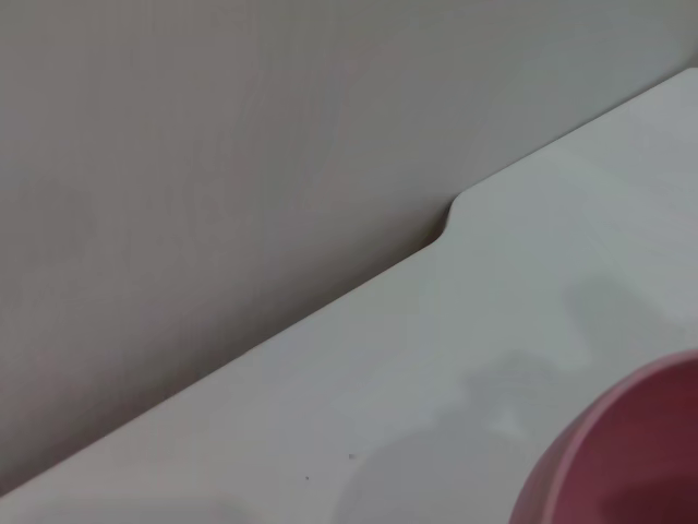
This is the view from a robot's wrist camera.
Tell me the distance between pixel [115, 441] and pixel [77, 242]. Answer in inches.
approximately 4.1 in
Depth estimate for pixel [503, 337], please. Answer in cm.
approximately 37.8 cm
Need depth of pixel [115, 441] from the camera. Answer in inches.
approximately 12.2 in
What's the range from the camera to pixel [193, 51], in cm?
approximately 24.1 cm
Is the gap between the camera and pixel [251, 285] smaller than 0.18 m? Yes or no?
no
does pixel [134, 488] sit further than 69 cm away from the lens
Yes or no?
no
